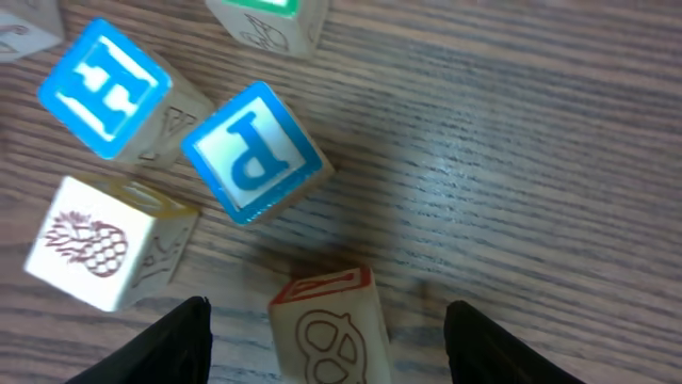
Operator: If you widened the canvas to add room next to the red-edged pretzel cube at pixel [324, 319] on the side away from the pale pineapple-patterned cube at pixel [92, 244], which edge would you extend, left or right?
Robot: right
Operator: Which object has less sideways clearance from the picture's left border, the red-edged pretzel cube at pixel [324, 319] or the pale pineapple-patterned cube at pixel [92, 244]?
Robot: the pale pineapple-patterned cube
